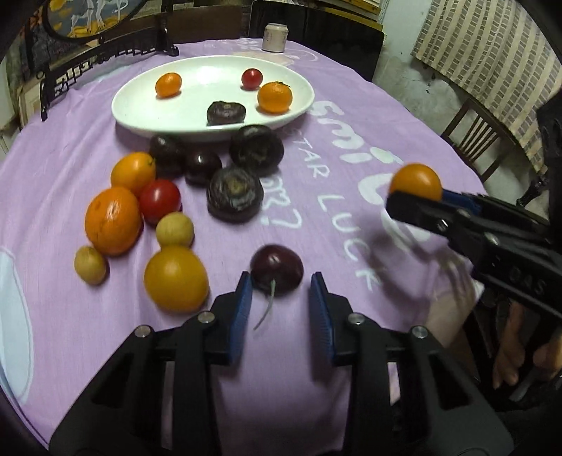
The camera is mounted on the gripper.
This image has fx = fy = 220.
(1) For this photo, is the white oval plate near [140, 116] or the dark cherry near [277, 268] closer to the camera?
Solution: the dark cherry
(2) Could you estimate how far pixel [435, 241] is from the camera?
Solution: 0.168 m
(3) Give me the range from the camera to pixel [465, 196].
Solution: 0.109 m
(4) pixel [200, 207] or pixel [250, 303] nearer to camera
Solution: pixel [250, 303]
